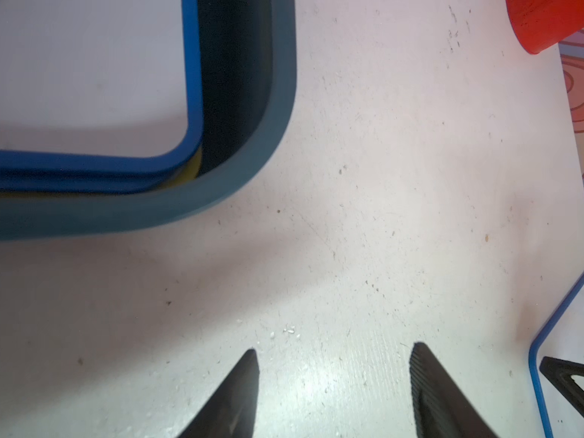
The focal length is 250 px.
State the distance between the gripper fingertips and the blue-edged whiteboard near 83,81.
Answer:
The fingertips are 12.4 centimeters from the blue-edged whiteboard near 83,81.
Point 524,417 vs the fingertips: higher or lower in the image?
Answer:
In the image, point 524,417 appears lower than the fingertips.
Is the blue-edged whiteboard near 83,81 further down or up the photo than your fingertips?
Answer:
In the photo, the blue-edged whiteboard near 83,81 appears further up.
